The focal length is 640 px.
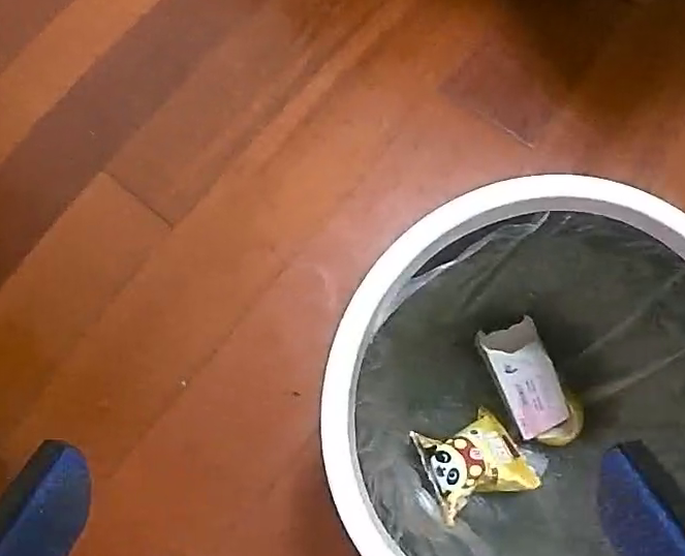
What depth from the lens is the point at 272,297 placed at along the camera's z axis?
0.61 m

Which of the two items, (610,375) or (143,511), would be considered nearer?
(610,375)

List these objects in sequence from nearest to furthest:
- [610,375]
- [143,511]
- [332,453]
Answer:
[332,453]
[610,375]
[143,511]

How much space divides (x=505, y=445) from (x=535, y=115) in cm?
35.1

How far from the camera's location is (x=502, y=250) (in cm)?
36.8

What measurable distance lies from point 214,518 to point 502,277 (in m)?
0.35

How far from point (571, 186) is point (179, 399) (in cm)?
42.1

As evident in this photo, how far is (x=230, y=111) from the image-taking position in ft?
2.22

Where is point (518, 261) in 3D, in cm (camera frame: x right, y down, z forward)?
(11.1, -1.0, 39.1)

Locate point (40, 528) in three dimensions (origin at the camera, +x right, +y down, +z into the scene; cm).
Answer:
(-4.9, 4.1, 9.0)

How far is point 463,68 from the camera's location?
666 millimetres

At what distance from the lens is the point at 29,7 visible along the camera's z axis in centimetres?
76.0

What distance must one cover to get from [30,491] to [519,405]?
1.507 feet

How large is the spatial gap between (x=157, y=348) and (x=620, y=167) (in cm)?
51.2

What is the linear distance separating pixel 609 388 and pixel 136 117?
1.859ft

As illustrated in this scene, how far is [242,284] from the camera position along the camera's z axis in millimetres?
618

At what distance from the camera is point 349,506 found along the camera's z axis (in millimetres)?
290

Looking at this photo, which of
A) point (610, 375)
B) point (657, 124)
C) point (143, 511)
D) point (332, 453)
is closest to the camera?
point (332, 453)

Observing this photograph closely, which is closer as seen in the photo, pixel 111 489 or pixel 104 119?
pixel 111 489

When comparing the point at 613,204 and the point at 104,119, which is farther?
the point at 104,119

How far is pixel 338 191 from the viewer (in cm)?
63.7

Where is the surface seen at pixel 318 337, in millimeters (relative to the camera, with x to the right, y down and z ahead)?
(-22, 56, 597)

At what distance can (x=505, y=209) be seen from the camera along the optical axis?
1.085 feet
